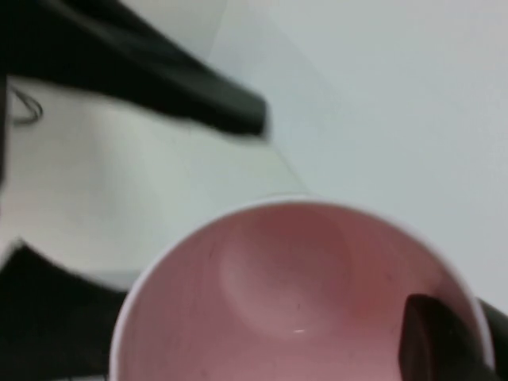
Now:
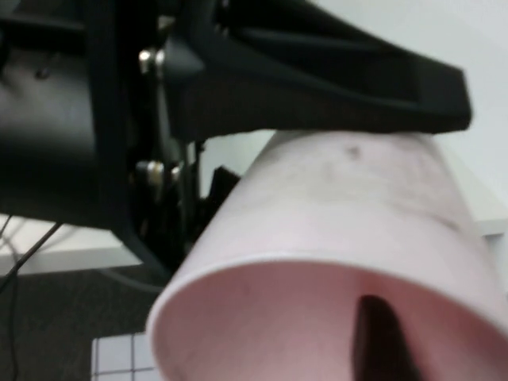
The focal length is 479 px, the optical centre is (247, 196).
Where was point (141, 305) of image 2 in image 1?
out of view
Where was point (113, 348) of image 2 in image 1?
out of view
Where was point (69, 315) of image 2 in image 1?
out of view
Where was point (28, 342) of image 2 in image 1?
out of view
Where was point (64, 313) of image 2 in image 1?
out of view
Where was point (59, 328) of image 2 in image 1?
out of view
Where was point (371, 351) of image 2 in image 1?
on the gripper
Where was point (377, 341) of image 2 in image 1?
on the gripper
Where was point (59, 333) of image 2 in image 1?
out of view
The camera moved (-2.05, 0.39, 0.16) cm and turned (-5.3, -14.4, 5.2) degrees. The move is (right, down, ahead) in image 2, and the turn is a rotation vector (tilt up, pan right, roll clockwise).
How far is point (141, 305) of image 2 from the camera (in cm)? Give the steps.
Same point in image 1: out of view, so can't triangulate
Depth by eye ≈ 155.1 cm
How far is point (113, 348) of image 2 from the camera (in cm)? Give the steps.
Same point in image 1: out of view, so can't triangulate
Depth by eye ≈ 49.1 cm
